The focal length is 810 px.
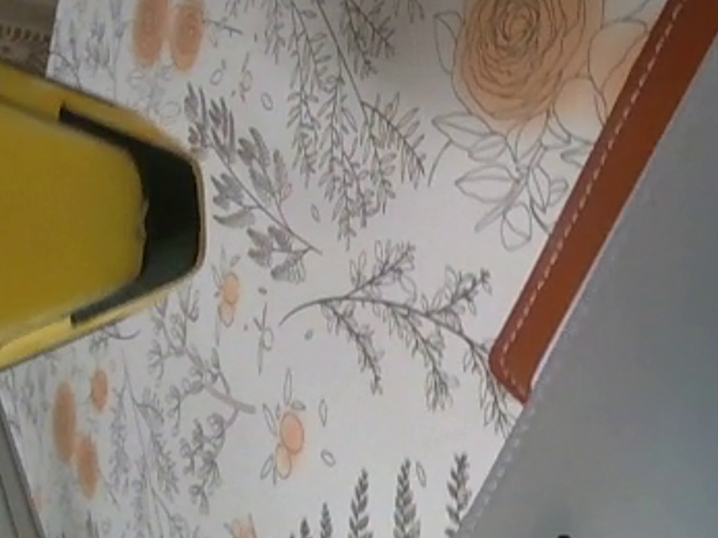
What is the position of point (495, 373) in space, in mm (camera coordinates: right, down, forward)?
(28, 21, 162)

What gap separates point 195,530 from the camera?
0.28 meters

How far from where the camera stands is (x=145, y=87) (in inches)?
13.41

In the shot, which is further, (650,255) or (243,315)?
(243,315)

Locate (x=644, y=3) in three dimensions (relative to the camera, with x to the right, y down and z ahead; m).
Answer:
(0.051, -0.048, 0.142)

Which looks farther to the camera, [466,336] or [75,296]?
[466,336]

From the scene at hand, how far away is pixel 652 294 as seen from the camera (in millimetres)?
73

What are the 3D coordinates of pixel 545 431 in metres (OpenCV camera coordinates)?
(0.019, 0.016, 0.081)

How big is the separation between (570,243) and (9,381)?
0.45 meters

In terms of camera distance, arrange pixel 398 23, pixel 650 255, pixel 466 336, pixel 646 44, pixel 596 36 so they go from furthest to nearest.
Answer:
pixel 398 23, pixel 466 336, pixel 596 36, pixel 646 44, pixel 650 255

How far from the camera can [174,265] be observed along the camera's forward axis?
0.10 m

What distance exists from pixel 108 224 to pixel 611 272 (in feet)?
0.17

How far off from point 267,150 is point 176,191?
0.498 feet

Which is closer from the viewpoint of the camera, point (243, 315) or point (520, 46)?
point (520, 46)

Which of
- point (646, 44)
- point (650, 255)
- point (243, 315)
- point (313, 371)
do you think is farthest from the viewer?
point (243, 315)

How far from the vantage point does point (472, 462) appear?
173 millimetres

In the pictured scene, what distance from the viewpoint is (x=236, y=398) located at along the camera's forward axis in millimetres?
263

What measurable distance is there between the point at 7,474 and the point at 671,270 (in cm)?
50.2

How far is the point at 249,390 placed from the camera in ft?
0.84

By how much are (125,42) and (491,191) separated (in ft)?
0.81

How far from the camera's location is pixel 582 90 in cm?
15.2

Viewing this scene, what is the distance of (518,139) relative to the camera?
0.17 meters
